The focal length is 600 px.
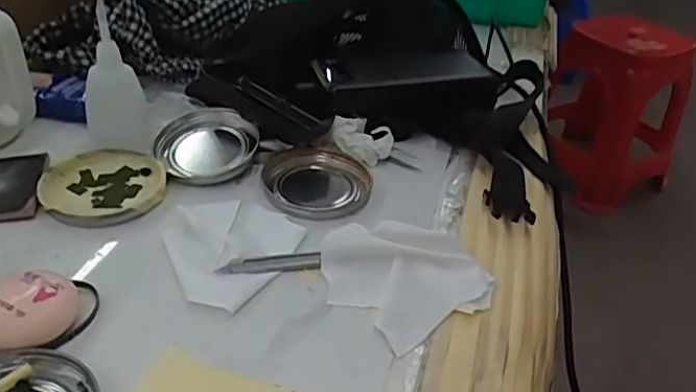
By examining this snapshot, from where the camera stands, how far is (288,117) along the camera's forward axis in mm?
482

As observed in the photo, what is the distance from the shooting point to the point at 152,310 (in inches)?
13.08

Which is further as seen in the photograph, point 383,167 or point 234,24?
point 234,24

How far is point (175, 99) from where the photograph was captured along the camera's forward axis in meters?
0.51

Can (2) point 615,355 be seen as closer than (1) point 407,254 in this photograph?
No

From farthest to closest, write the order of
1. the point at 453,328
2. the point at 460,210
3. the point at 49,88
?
the point at 49,88, the point at 460,210, the point at 453,328

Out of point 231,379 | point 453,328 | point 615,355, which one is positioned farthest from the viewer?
point 615,355

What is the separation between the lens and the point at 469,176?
18.27 inches

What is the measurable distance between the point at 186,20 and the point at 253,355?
352 millimetres

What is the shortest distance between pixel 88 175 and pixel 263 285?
168mm

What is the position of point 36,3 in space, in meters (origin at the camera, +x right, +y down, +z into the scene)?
(-0.289, -0.178, 0.560)

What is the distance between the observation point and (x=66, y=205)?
39.6 cm

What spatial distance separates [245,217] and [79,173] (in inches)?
5.16

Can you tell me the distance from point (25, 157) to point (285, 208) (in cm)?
19.2

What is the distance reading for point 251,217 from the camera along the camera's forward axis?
40.0 centimetres

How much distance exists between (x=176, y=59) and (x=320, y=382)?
0.35 m

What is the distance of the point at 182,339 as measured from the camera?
0.32 meters

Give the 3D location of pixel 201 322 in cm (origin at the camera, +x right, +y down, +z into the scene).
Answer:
(-7.9, 6.8, 32.6)

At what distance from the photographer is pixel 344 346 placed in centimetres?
32.6

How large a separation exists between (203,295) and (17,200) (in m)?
0.15

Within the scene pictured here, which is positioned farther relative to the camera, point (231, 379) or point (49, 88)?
point (49, 88)

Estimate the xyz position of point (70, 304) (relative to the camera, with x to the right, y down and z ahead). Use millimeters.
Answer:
(-144, 57, 314)

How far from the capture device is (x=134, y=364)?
11.85 inches
